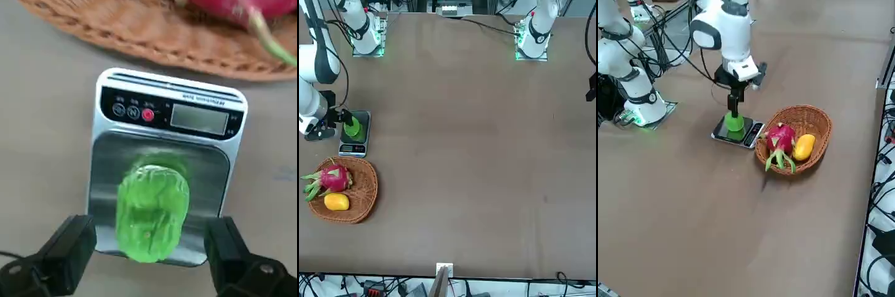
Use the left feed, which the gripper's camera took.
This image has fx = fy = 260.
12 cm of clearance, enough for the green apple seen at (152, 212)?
yes

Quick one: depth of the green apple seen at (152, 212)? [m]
0.193 m

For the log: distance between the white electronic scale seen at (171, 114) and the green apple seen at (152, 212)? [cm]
9.9 cm

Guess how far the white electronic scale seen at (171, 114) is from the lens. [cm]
24.9 cm

